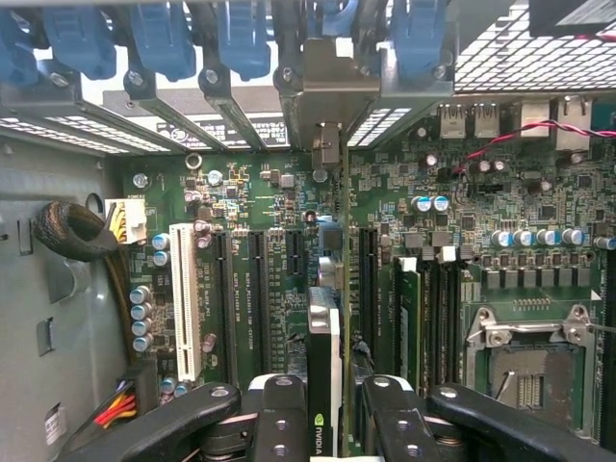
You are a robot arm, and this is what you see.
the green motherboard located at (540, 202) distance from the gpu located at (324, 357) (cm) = 16.6
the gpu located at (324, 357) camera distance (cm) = 12.5
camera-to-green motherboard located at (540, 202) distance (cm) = 21.4
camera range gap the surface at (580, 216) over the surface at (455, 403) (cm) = 12.3
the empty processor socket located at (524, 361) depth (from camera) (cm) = 22.0
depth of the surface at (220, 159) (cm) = 21.1
